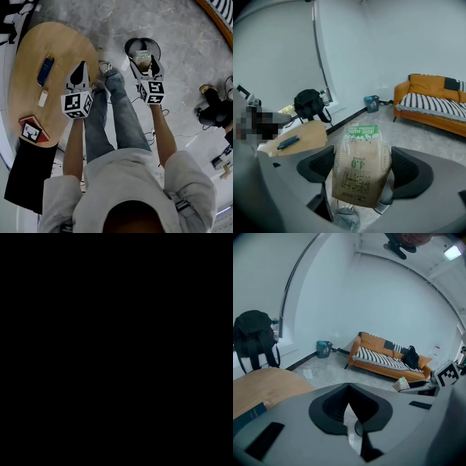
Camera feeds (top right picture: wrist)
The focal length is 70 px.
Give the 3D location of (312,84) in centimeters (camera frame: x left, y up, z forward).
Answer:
(55.2, 46.3, 93.0)

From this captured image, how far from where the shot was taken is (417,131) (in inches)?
22.94

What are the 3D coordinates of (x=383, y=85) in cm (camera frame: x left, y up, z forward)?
(-71.1, 66.8, 126.2)

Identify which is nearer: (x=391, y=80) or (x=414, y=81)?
(x=414, y=81)

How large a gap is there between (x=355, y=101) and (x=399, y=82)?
0.892 m

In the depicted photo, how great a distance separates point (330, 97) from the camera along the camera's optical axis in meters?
1.149

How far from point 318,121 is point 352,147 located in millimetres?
496

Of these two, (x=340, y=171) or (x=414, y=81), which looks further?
(x=414, y=81)

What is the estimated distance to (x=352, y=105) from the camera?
114.4cm

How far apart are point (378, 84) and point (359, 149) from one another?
1583mm

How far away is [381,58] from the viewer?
1002 millimetres

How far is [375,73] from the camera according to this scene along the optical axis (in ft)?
3.948

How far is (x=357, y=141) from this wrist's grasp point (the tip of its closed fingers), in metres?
0.036

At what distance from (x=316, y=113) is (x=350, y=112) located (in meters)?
0.547

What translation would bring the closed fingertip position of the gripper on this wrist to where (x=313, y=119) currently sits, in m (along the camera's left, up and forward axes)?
(0.460, 0.018, 0.720)

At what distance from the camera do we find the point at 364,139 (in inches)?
3.09

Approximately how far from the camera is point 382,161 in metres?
0.063

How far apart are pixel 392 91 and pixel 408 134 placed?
3.070ft

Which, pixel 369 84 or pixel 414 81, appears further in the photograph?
pixel 369 84

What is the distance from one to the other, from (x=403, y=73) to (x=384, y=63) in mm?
422

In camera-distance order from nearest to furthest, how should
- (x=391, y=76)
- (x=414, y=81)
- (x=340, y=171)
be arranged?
(x=340, y=171)
(x=414, y=81)
(x=391, y=76)

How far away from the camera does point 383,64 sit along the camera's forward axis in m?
1.029

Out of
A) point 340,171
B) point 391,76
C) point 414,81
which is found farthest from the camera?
point 391,76

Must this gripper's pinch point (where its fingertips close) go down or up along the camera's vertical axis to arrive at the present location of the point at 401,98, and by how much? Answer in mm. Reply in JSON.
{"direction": "up", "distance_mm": 249}

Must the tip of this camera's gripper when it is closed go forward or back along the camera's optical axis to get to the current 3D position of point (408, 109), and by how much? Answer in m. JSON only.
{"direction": "forward", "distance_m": 0.452}

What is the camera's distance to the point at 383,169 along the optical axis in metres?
0.058

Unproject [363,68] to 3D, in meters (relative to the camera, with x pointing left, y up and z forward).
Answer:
(-0.214, 0.830, 1.024)
